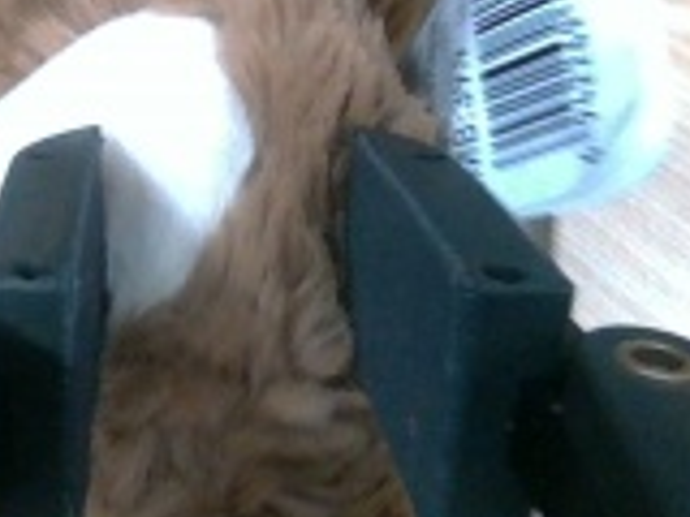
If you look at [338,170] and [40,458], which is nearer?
[40,458]

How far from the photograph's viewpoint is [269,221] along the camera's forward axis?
10.8cm

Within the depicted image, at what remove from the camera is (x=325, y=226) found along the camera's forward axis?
11.3cm

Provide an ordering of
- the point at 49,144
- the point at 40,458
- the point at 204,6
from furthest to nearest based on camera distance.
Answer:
the point at 204,6 → the point at 49,144 → the point at 40,458

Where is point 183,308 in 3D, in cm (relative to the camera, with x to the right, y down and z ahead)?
(-1.8, 0.6, 10.4)

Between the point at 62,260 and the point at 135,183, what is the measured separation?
0.030m

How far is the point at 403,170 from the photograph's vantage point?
9.6cm

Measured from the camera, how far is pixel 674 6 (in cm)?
26.2

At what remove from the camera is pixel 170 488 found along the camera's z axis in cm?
10.3

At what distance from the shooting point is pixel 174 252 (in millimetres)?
103

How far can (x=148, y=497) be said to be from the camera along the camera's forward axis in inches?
4.02

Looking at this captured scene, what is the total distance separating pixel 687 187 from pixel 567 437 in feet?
0.620

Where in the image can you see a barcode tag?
(541, 40)

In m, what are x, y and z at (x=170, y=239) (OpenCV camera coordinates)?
(-0.019, -0.002, 0.103)

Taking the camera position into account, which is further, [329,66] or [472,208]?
[329,66]

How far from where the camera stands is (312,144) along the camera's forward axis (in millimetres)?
112
